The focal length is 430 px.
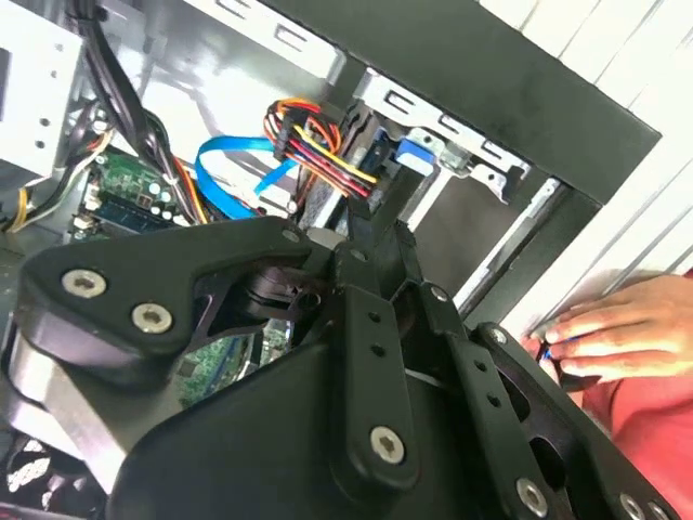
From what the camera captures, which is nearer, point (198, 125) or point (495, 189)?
point (495, 189)

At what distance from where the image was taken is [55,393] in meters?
0.07

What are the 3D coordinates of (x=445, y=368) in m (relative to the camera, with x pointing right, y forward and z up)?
(0.022, 0.095, -0.024)

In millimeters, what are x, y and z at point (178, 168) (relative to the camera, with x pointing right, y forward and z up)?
(-107, 276, 58)

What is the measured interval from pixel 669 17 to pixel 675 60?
32 mm

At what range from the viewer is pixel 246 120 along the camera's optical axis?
0.33 metres

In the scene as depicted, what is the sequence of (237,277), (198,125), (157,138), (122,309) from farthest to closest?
(198,125) → (157,138) → (237,277) → (122,309)

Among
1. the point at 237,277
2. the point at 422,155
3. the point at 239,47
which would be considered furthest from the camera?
the point at 239,47

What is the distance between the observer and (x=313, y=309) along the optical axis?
0.11 meters

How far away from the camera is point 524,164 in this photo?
0.605ft

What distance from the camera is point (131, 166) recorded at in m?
0.33

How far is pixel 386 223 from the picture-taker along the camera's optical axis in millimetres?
211

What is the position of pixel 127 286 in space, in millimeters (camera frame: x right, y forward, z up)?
(-36, 71, -5)

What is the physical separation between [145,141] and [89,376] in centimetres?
22.1

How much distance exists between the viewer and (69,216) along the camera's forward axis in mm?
354

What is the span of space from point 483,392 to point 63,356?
0.241ft

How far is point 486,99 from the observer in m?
0.16

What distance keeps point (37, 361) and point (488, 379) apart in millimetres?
82

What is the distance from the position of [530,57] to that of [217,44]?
0.756ft

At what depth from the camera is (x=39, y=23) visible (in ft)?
0.50

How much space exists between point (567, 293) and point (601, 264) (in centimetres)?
4.2

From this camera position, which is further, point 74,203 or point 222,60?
point 74,203

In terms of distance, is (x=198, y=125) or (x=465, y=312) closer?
(x=465, y=312)
